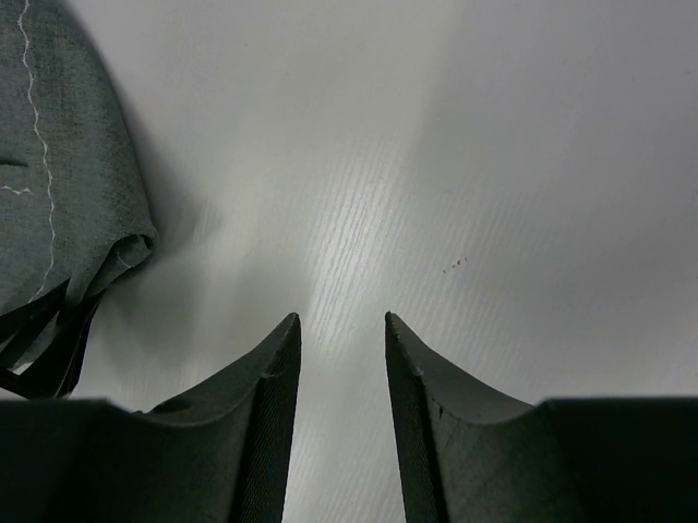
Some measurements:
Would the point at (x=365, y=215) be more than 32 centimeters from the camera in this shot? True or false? false
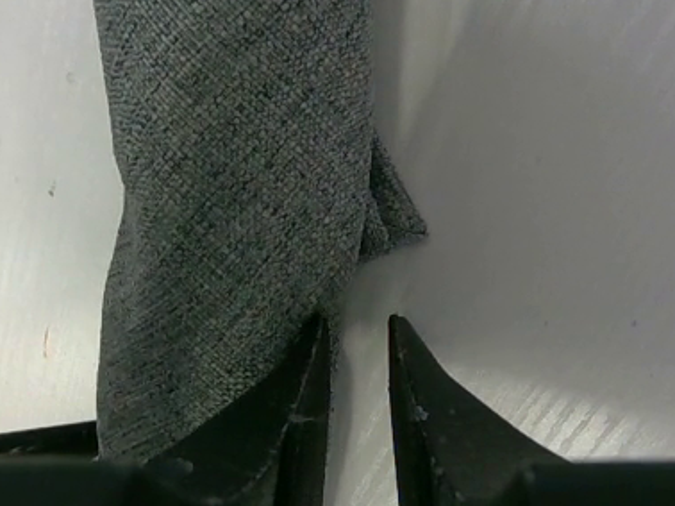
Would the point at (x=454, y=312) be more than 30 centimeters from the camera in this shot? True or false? false
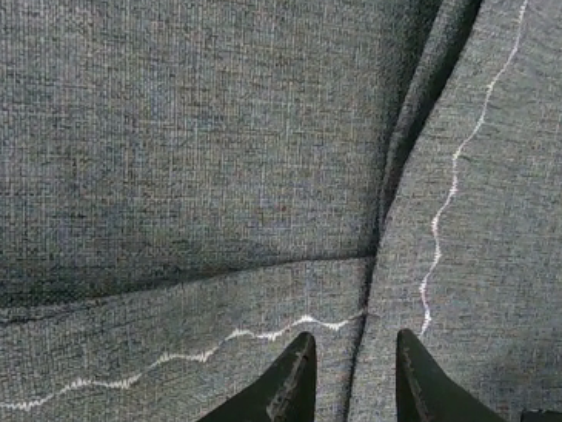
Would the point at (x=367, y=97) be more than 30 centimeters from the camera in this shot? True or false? false
